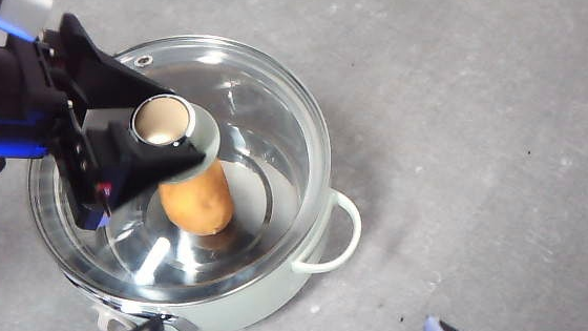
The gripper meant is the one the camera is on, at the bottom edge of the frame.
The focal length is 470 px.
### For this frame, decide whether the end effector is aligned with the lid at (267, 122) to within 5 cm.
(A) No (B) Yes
(B)

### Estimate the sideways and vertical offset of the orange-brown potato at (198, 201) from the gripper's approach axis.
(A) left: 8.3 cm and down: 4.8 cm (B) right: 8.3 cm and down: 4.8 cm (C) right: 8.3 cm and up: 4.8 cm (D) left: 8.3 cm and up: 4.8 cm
(A)

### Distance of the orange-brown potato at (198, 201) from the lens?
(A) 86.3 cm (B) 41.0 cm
(B)

